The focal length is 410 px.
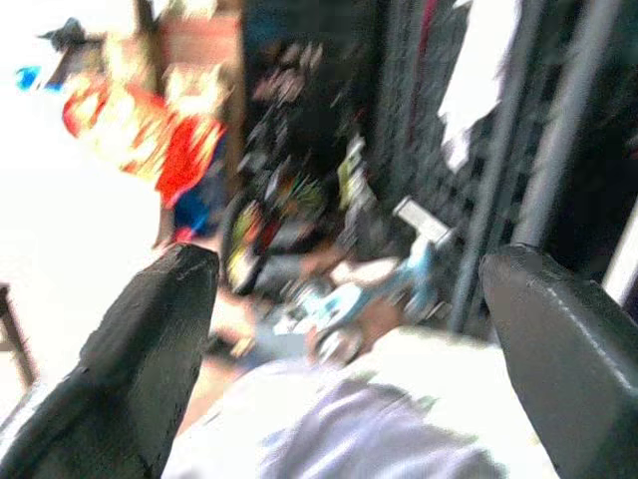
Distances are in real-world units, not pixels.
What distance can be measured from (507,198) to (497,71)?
0.344 meters

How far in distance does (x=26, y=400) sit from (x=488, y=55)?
4.910 ft

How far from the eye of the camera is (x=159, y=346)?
0.219 ft

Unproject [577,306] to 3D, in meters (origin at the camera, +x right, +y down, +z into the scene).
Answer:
(0.045, 0.013, 0.070)

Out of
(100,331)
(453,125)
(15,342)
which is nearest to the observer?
(100,331)

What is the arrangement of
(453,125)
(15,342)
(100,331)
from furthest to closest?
(453,125) → (15,342) → (100,331)

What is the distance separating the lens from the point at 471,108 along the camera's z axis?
47.79 inches

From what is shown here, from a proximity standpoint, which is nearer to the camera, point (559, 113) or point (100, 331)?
point (100, 331)

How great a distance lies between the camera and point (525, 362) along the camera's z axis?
8.6cm

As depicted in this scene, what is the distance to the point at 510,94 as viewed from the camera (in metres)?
1.043

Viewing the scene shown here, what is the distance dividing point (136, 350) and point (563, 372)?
0.073m

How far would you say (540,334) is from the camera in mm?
79

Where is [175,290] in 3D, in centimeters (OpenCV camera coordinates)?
(-2.6, 1.0, 7.3)

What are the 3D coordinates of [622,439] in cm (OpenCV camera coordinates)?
(4.7, 3.2, 6.3)

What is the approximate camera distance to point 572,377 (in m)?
0.070

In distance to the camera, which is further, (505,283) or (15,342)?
(15,342)

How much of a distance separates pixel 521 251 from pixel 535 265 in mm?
10

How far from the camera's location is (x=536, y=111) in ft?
3.356

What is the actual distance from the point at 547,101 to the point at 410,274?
0.633m

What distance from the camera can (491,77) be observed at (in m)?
1.107

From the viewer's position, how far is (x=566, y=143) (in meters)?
0.932

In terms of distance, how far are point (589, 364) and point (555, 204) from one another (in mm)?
1044
